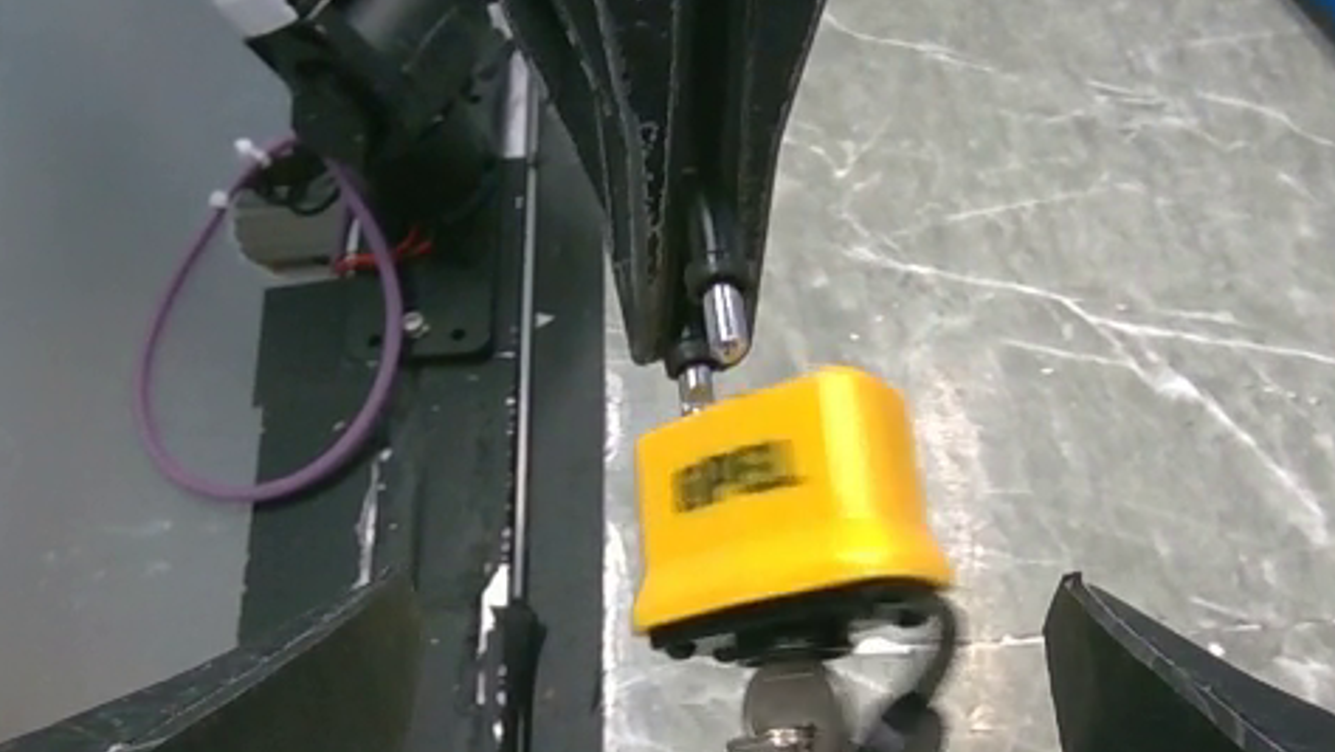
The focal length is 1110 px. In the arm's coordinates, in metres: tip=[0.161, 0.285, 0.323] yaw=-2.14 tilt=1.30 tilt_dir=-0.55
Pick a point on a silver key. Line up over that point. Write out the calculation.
Silver key: pixel (792, 739)
Going straight down, the gripper lands at: (735, 640)
Gap right in the image: about 0.008 m
Gap up in the image: about -0.012 m
Image right, in the arm's axes = (cos(yaw), sin(yaw)) = (cos(-2.14), sin(-2.14)) = (-0.539, -0.842)
Image up, in the arm's axes = (-sin(yaw), cos(yaw)) = (0.842, -0.539)
Move = gap right * image right + gap up * image up = 0.008 * (-0.539, -0.842) + (-0.012) * (0.842, -0.539) = (-0.014, 0.000) m
New position = tip + move = (0.161, 0.285) + (-0.014, 0.000) = (0.147, 0.285) m
Length of the move = sqrt((-0.014)^2 + 0.000^2) = 0.014 m
Lined up before moving (within 0.02 m)? 0.014 < 0.02, so yes
